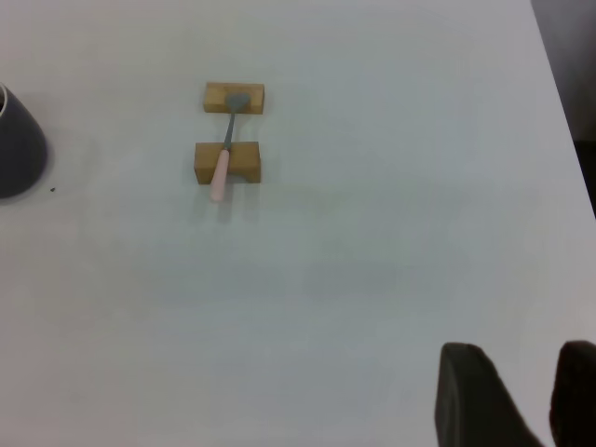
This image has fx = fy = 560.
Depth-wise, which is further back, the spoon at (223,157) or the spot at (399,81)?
spot at (399,81)

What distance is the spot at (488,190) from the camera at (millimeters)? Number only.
549

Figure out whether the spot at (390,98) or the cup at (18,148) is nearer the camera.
cup at (18,148)

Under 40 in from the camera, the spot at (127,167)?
Yep

